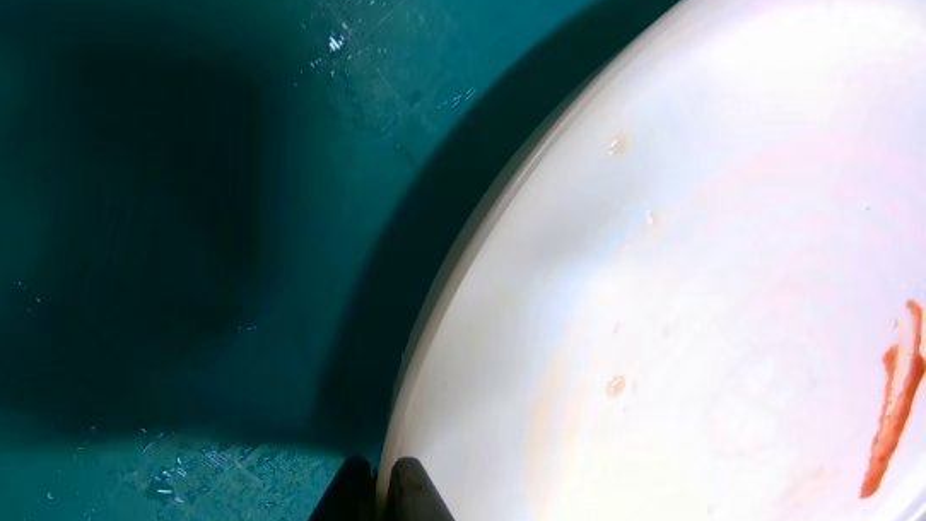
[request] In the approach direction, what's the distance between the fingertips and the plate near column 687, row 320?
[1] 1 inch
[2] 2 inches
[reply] 1
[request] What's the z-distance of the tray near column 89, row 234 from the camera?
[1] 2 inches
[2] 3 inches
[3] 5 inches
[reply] 2
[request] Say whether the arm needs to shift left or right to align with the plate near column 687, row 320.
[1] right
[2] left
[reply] 1
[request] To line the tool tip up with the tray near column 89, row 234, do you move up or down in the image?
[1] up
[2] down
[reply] 1
